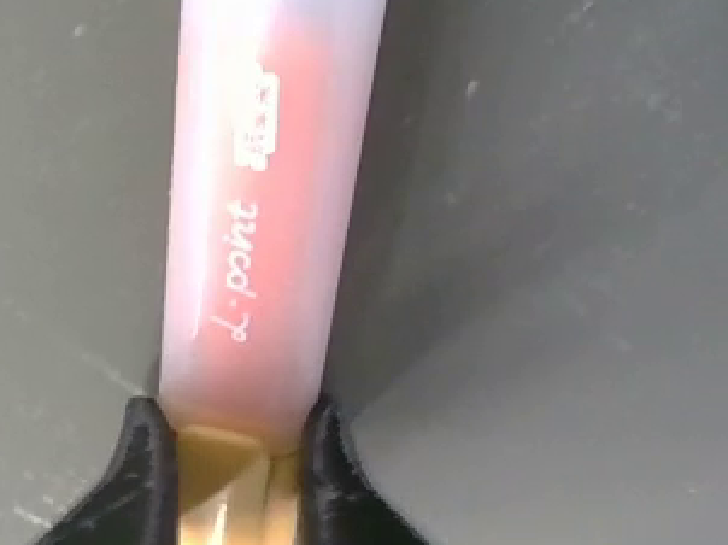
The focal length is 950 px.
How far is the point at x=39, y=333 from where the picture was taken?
14 centimetres
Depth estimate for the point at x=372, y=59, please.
11 centimetres
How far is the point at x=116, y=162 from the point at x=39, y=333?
3 centimetres
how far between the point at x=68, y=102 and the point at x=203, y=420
5 centimetres
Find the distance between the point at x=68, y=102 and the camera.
12 centimetres
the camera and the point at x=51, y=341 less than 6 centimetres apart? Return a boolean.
false
